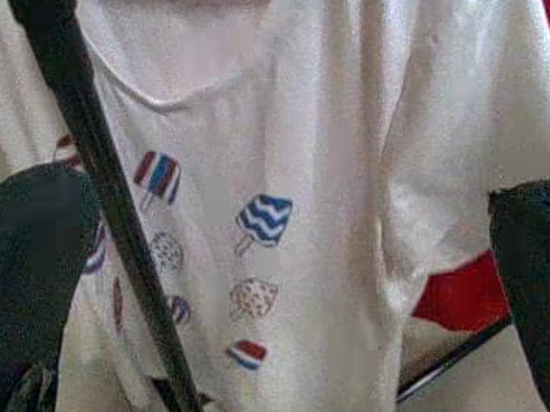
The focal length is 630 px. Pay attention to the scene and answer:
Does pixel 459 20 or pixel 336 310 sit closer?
pixel 459 20

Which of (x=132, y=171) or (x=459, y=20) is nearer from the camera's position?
(x=459, y=20)

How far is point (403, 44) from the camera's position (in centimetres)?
32.3

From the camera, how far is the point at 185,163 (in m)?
0.441

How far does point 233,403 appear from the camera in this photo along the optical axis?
67.8 centimetres

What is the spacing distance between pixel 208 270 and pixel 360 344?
5.87 inches

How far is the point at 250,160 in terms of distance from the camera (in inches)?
16.62

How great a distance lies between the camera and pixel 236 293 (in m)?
0.539

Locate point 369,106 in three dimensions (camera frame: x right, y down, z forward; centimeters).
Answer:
(5.5, -5.9, 36.8)

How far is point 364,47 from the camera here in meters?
0.337

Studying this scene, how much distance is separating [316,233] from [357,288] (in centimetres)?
7.5

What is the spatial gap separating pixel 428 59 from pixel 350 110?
0.207ft

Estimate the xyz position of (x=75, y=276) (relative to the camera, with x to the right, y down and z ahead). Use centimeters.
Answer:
(-3.0, 1.1, 9.5)

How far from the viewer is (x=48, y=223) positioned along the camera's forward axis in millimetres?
83

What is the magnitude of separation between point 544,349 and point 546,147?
0.928 ft

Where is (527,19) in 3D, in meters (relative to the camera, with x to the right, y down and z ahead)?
(0.121, -0.089, 0.299)

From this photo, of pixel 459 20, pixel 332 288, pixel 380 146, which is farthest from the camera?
pixel 332 288

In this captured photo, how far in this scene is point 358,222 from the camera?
1.471 ft

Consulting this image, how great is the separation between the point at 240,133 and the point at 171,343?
0.856 ft

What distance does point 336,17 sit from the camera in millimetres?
325

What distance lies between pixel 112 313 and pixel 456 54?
0.409m

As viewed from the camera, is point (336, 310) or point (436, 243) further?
point (336, 310)

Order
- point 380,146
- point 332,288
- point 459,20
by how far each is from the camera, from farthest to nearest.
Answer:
point 332,288 > point 380,146 > point 459,20
